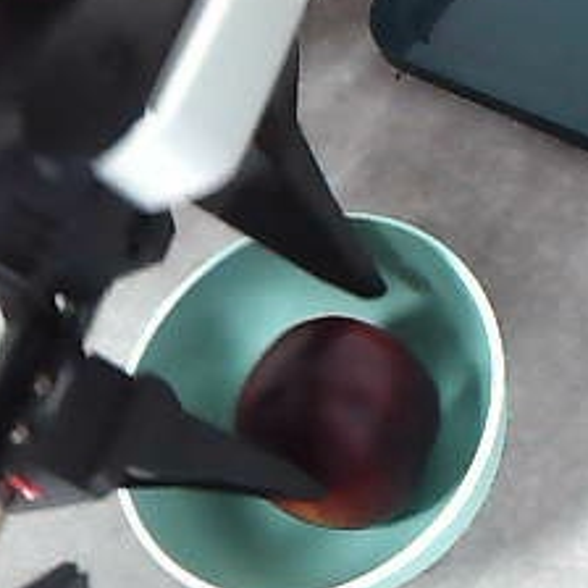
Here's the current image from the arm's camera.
true width of the plum	5.9 cm
depth to the bowl	36.4 cm
